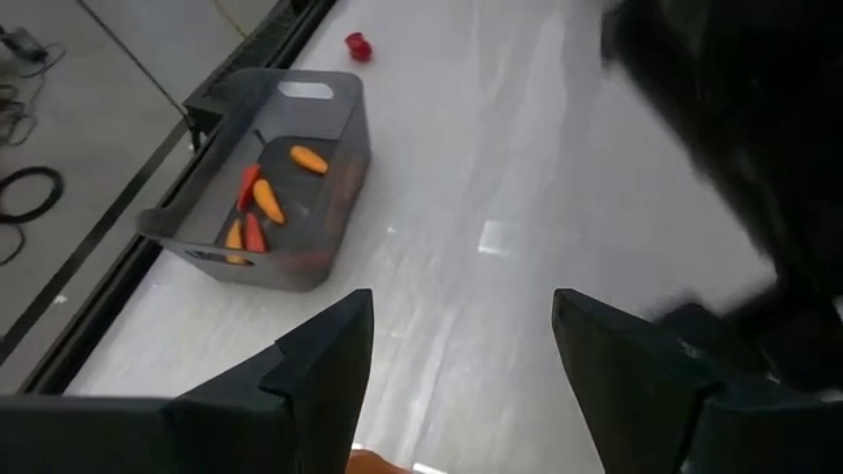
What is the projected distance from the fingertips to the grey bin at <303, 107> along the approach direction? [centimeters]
I'd say 35.5 centimeters.

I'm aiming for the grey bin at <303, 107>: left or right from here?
Should be left.

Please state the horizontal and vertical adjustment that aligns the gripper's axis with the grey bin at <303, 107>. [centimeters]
Shift 13.4 centimeters left and 3.6 centimeters up.

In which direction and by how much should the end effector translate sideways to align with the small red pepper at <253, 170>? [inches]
That's 7.3 inches left.

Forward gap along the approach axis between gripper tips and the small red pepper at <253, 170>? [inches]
About 13.1 inches along the axis.

